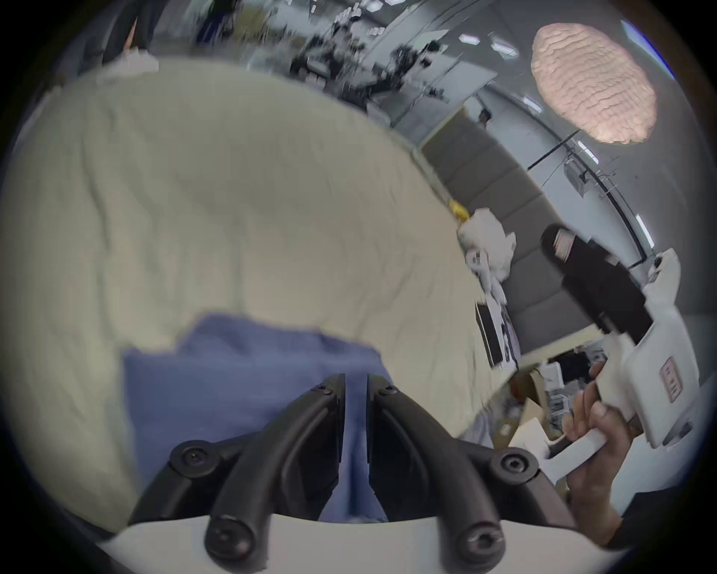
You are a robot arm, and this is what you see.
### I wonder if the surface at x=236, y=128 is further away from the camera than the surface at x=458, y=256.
Nope.

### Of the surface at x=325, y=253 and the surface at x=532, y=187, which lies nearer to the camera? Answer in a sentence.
Pretty sure it's the surface at x=325, y=253.

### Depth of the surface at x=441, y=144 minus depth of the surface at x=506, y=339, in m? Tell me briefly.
0.357 m, approximately.

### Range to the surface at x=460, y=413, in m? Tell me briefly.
Depth: 0.275 m.

